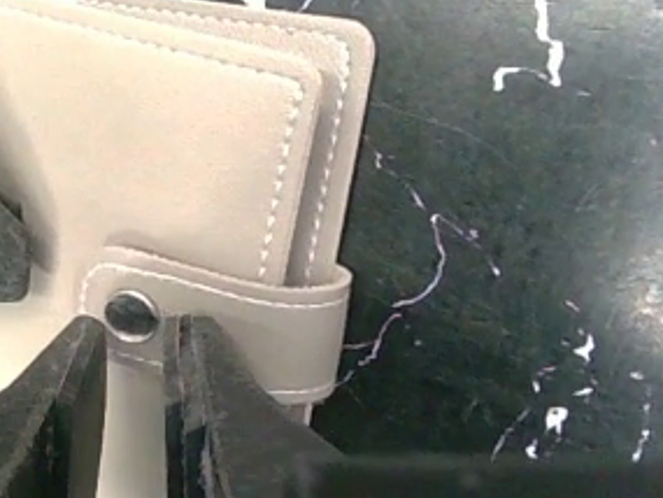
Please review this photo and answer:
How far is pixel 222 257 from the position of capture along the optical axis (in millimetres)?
150

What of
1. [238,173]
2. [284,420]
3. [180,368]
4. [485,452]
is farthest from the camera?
[485,452]

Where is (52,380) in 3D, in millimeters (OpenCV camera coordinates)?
(-33, 16, 106)

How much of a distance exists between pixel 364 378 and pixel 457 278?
0.025 meters

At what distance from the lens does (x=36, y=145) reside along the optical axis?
0.158 m

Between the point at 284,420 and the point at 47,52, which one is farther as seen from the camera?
the point at 47,52

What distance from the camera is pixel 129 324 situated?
0.156 metres

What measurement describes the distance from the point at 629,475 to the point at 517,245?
0.123 metres

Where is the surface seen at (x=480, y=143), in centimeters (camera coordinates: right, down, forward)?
(2.4, -1.7, 15.6)

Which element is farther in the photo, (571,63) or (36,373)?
(571,63)

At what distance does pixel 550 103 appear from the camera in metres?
0.152

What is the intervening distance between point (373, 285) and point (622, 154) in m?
0.046

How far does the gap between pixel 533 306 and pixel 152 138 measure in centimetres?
6.9

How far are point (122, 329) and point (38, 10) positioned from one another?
0.057 meters

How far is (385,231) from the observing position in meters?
0.163

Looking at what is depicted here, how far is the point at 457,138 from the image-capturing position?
157 mm

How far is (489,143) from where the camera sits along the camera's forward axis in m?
0.156

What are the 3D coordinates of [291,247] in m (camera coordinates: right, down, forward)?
(-0.007, 0.000, 0.151)

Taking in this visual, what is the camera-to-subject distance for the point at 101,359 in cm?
13.6

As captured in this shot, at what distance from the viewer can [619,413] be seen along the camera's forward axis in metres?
0.159

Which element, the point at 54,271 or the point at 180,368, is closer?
the point at 180,368

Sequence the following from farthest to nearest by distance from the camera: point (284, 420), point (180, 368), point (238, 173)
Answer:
point (238, 173), point (180, 368), point (284, 420)

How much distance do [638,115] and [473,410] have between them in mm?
56
